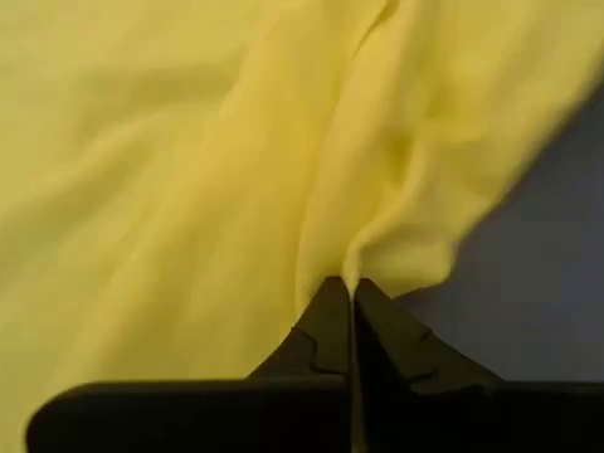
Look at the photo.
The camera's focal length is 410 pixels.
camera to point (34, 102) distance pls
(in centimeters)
About 14.0 centimeters.
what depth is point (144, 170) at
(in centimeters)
About 13.3 centimeters.
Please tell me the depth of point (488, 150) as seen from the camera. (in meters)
About 0.128 meters.
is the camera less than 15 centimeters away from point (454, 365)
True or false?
True.
